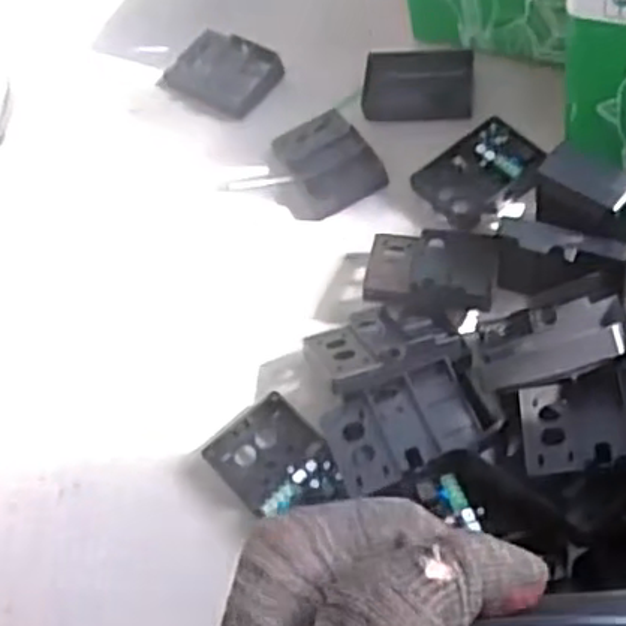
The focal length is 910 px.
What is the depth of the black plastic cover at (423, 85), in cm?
101.3
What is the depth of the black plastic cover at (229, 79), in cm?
106.9
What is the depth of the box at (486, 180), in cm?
96.2
